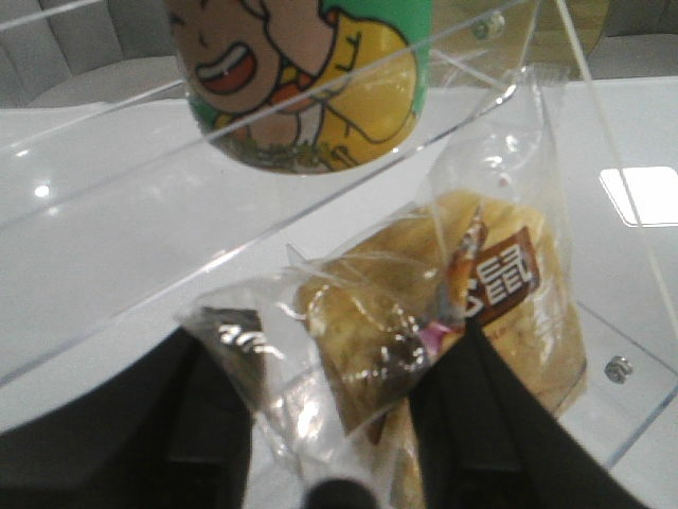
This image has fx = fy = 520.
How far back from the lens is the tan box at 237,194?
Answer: I can't answer that: there isn't a tan box in the photo.
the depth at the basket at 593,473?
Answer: I can't find the basket in this picture.
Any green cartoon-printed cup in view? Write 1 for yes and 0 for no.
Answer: 1
